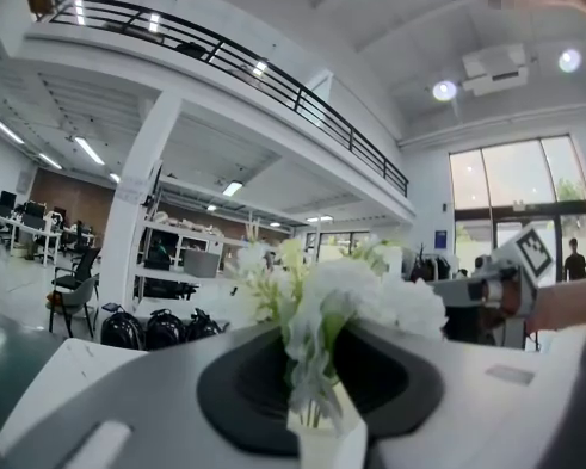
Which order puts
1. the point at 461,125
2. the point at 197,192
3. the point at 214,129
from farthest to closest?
the point at 461,125, the point at 214,129, the point at 197,192

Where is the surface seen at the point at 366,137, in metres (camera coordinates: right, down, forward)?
(1.665, -2.248, 3.628)

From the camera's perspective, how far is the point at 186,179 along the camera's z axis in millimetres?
3634

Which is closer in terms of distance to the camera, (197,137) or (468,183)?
(197,137)

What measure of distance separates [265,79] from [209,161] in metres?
1.766

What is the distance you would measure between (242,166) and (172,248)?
4.141 meters

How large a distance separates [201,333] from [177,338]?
202 millimetres

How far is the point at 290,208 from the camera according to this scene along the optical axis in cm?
564.0

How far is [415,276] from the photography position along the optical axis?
11.007 ft

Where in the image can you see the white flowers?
(339, 290)

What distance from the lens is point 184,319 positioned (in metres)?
1.450

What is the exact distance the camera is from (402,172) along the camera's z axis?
4.567 m

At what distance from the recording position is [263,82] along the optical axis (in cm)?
205.7

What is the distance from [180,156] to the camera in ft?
10.006

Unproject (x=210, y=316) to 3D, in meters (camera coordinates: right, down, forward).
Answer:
(-0.795, 0.779, 1.576)

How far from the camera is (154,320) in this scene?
1233 millimetres

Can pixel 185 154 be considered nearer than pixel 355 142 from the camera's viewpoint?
Yes

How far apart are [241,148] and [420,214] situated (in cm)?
450.2
